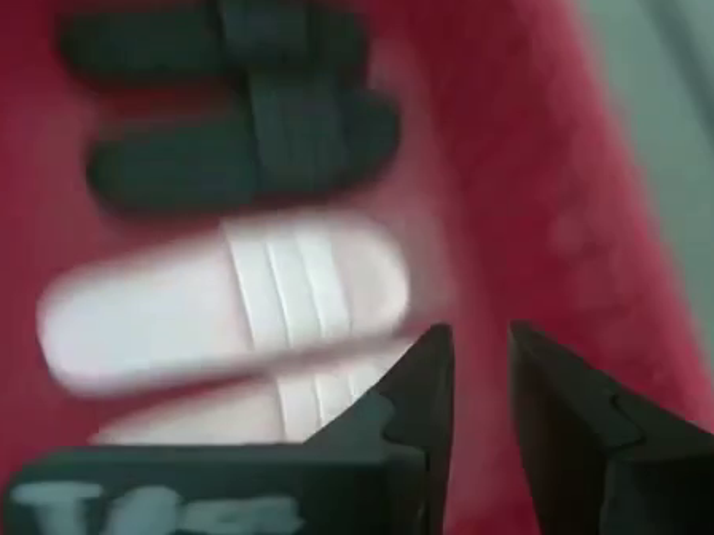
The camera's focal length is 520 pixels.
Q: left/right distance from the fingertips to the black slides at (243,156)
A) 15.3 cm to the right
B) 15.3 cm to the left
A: B) 15.3 cm to the left
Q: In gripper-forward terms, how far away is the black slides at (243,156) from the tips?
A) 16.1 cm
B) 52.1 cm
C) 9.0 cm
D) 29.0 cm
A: D) 29.0 cm
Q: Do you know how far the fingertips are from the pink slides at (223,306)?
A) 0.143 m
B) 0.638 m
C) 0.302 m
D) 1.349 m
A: C) 0.302 m
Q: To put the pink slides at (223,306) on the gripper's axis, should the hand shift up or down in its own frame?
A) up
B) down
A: B) down
